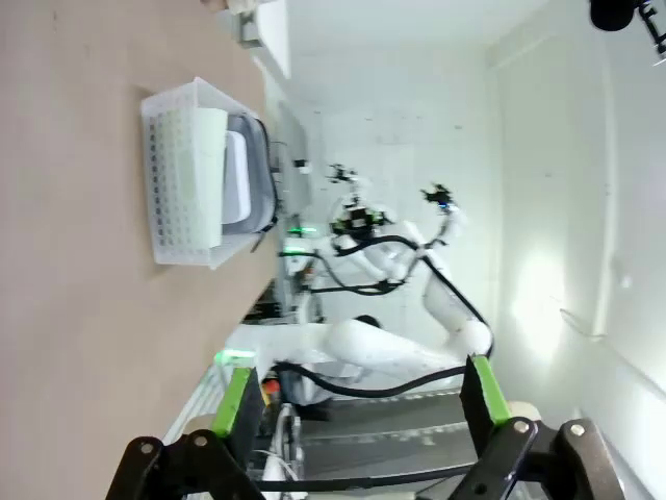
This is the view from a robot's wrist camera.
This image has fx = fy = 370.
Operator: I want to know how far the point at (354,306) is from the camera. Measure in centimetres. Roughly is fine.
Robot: around 401 cm
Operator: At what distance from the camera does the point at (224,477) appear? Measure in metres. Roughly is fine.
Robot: around 0.08 m
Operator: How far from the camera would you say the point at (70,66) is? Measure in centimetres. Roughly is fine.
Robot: around 23 cm
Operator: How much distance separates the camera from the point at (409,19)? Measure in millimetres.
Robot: around 2705 mm
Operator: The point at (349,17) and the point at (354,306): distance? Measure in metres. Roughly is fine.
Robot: around 2.86 m
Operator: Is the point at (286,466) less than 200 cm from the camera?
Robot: yes
